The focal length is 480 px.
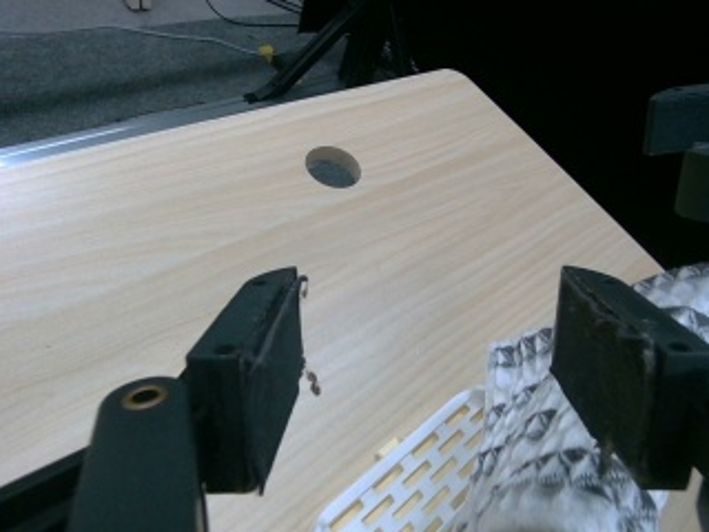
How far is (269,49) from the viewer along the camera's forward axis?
150.2 cm

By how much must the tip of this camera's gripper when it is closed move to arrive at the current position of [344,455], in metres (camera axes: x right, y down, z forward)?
(-0.024, 0.106, 0.176)

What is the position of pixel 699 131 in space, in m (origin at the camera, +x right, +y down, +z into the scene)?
(0.135, -0.052, 0.177)

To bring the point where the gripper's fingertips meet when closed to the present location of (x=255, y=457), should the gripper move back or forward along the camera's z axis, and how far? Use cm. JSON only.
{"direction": "back", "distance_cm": 3.7}

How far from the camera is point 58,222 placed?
324 millimetres

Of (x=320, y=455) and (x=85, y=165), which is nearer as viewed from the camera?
(x=320, y=455)

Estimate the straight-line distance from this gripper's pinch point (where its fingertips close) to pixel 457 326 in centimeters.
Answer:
26.0

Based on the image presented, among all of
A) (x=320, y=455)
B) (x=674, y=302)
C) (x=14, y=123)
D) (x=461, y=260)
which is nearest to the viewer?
(x=674, y=302)

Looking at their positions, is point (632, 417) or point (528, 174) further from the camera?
point (528, 174)

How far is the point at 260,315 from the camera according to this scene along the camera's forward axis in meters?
0.08

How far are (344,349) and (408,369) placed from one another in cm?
4.7

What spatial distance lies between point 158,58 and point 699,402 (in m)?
1.53

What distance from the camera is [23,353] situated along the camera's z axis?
0.902 feet

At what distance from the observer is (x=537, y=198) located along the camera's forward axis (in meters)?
0.48

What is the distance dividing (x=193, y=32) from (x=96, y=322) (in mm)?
1404

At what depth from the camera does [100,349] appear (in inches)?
11.28

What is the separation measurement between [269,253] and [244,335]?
0.925 feet

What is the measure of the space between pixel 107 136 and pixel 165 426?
4.101 feet

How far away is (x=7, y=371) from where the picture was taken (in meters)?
0.27

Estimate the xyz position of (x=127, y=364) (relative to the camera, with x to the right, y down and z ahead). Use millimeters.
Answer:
(-129, 57, 286)

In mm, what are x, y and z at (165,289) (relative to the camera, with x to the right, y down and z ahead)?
(-120, 15, 318)

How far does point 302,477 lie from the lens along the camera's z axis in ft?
0.91

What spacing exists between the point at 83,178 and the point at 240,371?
1.097 feet

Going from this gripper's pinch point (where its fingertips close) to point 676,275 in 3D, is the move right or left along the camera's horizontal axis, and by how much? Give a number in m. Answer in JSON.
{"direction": "right", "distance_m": 0.101}

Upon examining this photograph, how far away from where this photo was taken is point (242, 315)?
82 millimetres

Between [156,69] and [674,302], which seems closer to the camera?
[674,302]

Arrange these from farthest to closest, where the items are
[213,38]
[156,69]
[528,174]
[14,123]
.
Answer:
[213,38] → [156,69] → [14,123] → [528,174]
